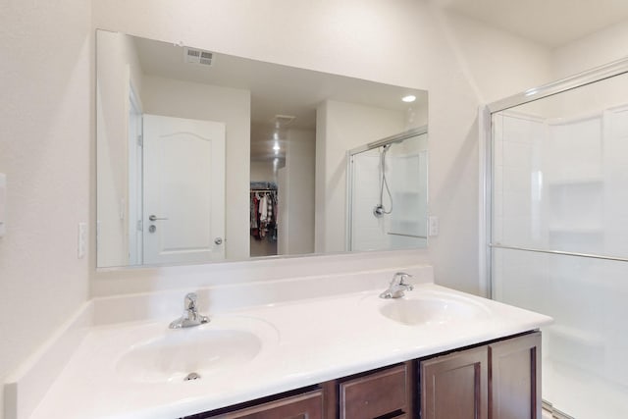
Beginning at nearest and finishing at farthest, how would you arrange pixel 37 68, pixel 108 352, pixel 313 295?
1. pixel 37 68
2. pixel 108 352
3. pixel 313 295

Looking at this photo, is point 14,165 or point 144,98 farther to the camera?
point 144,98

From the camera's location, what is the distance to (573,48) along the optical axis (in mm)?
2260

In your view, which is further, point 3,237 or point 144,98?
point 144,98

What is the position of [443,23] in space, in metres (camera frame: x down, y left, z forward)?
(-1.09, -0.75, 1.87)

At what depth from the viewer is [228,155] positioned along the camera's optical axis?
142cm

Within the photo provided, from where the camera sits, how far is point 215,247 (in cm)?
137

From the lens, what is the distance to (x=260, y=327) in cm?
114

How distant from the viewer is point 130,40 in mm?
1216

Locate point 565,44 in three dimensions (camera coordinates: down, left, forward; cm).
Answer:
(-117, -179, 228)

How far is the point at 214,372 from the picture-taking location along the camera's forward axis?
1055 millimetres

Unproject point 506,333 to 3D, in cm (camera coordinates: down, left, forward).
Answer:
(43, -68, 112)

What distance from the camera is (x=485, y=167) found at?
6.43 ft

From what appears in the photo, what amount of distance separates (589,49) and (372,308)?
2.38 meters

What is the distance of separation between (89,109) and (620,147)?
262 cm

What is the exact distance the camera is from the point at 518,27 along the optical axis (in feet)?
6.75

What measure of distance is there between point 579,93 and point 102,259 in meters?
2.66

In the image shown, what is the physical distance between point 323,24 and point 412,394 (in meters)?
1.59

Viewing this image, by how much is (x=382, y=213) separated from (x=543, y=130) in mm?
1209

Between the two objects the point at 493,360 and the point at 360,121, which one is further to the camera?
the point at 360,121

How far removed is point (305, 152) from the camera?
1.58m

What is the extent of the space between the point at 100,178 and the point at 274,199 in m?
0.68

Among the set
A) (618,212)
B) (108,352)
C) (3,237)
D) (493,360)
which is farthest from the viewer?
(618,212)
